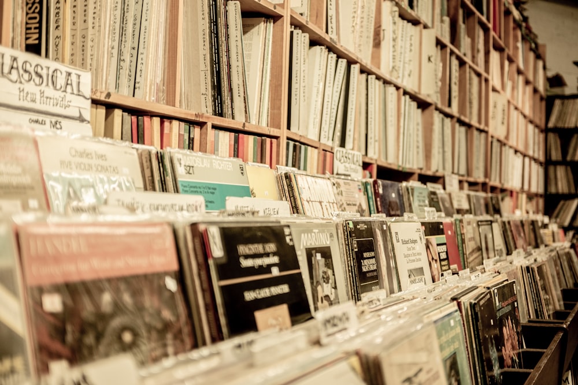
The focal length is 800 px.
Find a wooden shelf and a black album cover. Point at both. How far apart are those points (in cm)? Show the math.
Wooden shelf: pixel (178, 113), depth ≈ 260.1 cm
Black album cover: pixel (256, 276), depth ≈ 184.3 cm
Offset in the image plane ≈ 53.3 cm
Depth offset = 260.1 - 184.3 = 75.8 cm
Distance = √(offset in the image plane² + depth offset²) = √(53.3² + 75.8²) = 92.7 cm
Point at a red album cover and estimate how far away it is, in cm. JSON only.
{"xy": [102, 292], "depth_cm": 153.3}
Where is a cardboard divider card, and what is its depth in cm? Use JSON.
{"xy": [156, 202], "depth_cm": 191.9}
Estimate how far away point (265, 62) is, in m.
3.242
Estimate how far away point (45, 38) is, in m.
2.225
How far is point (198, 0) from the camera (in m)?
2.794
